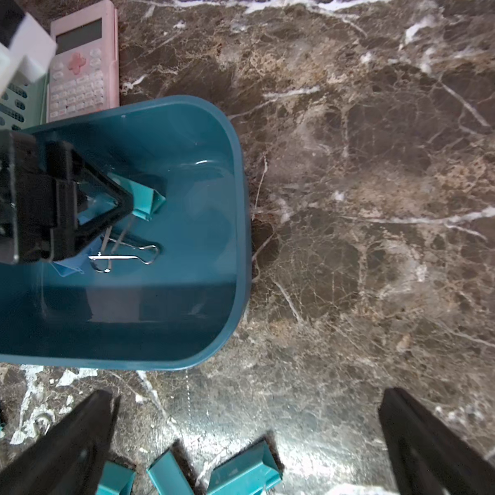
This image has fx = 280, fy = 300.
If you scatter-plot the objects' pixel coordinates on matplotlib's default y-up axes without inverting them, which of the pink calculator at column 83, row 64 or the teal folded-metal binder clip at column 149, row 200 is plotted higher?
the teal folded-metal binder clip
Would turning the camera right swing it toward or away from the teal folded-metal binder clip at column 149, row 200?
away from
